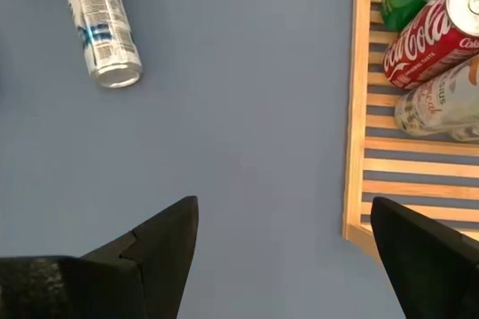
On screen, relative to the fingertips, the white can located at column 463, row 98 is higher.
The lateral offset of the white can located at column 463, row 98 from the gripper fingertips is 16 centimetres to the right.
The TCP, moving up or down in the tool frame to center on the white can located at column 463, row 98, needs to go 2 centimetres up.
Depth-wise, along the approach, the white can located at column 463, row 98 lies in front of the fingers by 14 centimetres.
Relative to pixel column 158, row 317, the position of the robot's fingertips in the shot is higher.
